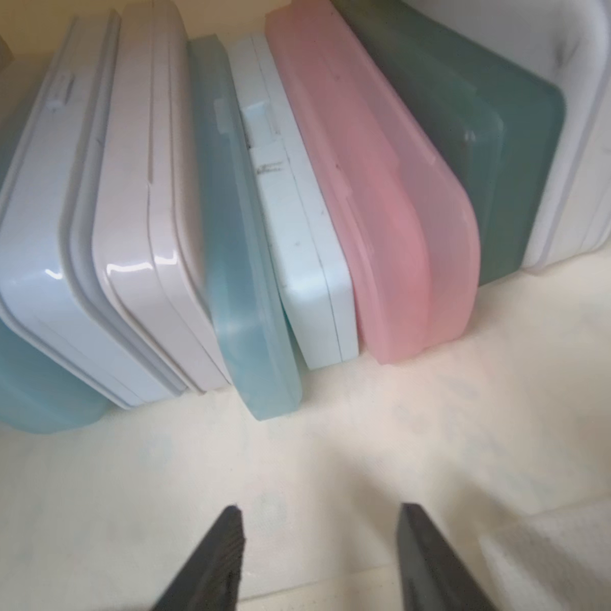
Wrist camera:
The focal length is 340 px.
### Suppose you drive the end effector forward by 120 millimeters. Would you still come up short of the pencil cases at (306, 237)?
no

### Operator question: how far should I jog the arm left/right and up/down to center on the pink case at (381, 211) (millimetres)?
20 right / 66 up

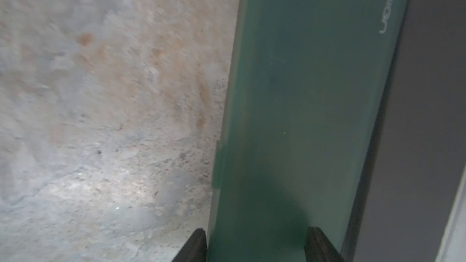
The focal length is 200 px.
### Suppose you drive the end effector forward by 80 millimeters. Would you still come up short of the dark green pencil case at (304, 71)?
no

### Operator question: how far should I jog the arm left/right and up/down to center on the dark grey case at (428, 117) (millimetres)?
100 right / 36 up

